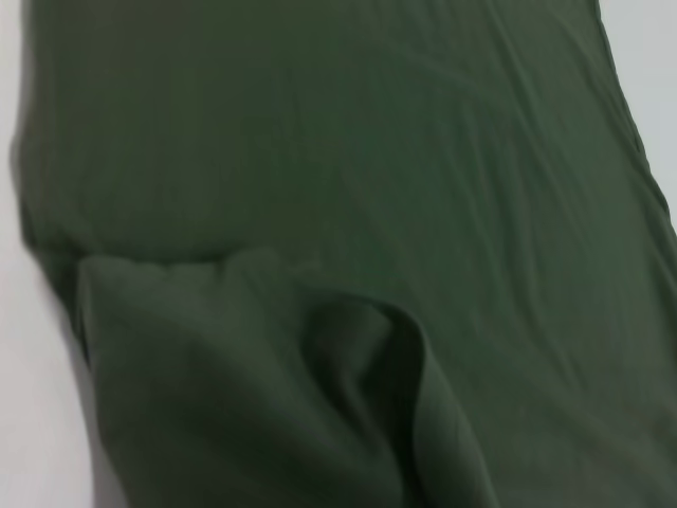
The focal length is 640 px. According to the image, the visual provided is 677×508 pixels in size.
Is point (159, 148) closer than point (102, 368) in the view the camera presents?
No

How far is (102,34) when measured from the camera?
0.250 metres

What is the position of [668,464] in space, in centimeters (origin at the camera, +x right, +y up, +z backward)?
(20.7, -12.7, -39.9)

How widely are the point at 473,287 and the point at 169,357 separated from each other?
0.188 meters

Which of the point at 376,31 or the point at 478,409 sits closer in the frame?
the point at 478,409

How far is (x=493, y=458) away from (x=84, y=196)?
211 mm

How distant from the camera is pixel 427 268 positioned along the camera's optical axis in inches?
12.77

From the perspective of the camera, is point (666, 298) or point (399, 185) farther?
point (666, 298)

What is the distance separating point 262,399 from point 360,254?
0.100m

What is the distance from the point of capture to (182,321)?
0.213 metres

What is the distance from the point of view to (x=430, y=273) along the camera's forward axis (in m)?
0.324

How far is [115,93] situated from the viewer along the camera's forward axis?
0.798 feet

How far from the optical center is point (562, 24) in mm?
574

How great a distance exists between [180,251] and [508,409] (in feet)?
0.603

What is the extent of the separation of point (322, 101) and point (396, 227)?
73 millimetres

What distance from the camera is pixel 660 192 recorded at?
0.560m

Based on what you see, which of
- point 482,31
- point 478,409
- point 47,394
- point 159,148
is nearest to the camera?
point 47,394

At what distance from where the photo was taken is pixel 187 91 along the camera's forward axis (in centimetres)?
26.7

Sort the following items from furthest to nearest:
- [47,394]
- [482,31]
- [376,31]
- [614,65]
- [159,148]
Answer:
[614,65]
[482,31]
[376,31]
[159,148]
[47,394]

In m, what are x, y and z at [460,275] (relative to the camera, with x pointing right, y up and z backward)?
(0.068, -0.009, -0.340)

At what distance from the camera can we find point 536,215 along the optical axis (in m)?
0.417

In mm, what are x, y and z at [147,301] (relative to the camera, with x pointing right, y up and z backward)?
(-59, -14, -210)

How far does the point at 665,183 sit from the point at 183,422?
541mm
